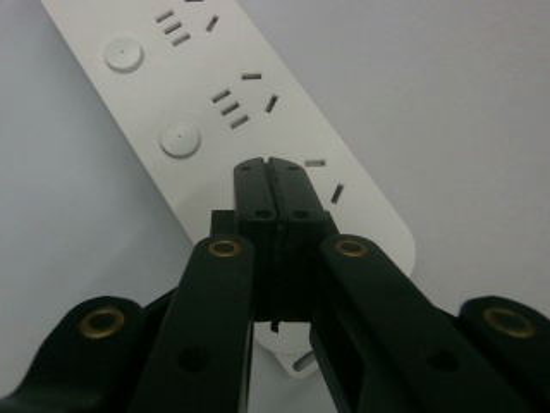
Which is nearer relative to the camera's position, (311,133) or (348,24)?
(311,133)

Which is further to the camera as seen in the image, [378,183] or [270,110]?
[378,183]

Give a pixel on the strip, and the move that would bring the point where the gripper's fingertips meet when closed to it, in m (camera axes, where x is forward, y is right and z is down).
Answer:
(220, 112), offset (0.029, -0.020, -0.038)

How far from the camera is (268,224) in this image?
8.5 centimetres

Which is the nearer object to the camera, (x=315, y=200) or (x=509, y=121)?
(x=315, y=200)

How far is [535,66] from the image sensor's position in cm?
19.6

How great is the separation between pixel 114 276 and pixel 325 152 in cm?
10.2

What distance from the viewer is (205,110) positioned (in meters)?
0.141

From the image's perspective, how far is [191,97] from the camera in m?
0.142

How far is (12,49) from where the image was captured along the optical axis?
0.174 m

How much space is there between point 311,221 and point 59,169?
134mm

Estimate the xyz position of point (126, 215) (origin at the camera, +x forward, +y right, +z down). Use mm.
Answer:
(161, -66, 4)

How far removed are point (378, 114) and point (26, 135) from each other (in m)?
0.167

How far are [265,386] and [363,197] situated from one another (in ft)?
0.280

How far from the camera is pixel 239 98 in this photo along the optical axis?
143 mm

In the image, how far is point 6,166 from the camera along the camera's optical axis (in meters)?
0.161

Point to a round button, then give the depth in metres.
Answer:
[181,140], 0.136 metres

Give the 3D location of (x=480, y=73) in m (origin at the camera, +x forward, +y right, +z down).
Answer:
(0.193, 0.100, -0.066)

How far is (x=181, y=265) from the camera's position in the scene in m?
0.158
